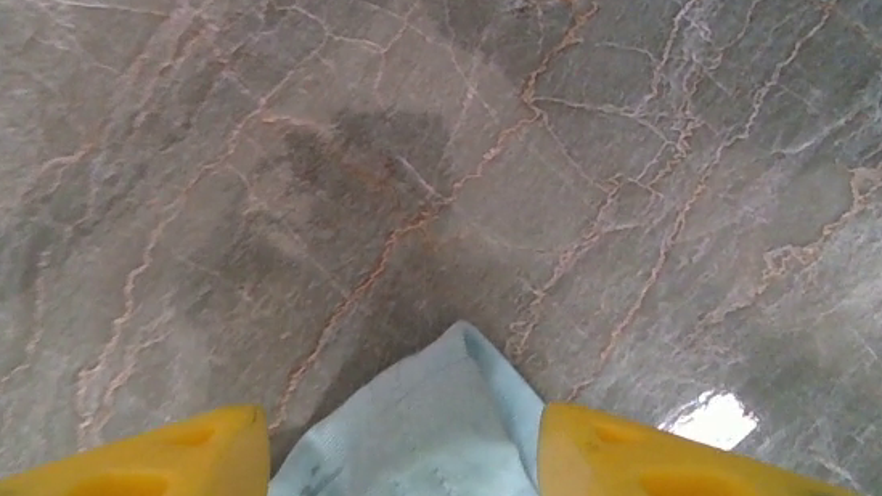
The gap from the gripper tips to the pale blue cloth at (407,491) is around 3.4 centimeters.
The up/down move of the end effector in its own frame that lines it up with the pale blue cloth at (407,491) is 3.1 centimeters down.
